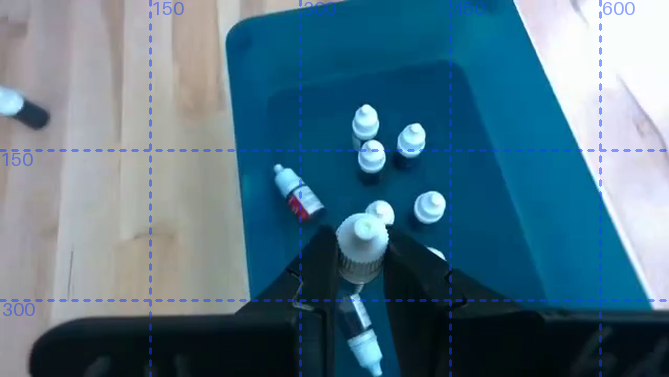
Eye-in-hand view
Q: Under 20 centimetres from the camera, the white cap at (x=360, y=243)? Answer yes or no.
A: yes
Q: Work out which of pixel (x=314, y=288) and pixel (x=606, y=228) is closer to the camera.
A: pixel (x=314, y=288)
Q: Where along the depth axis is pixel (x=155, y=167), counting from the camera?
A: roughly 26.2 centimetres
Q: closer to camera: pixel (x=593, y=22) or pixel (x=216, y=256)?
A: pixel (x=216, y=256)
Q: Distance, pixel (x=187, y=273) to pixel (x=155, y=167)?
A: roughly 8.9 centimetres
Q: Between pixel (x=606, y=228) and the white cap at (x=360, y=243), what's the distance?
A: roughly 15.2 centimetres
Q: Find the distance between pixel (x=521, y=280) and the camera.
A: roughly 22.3 centimetres
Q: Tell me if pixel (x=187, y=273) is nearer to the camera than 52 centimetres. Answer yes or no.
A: yes
